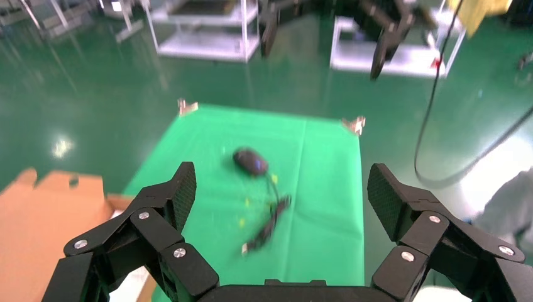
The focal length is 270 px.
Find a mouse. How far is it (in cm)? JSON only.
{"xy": [249, 160], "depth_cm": 66.8}
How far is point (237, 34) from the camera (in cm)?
295.7
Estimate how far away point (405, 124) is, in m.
1.87
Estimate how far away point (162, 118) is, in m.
2.00
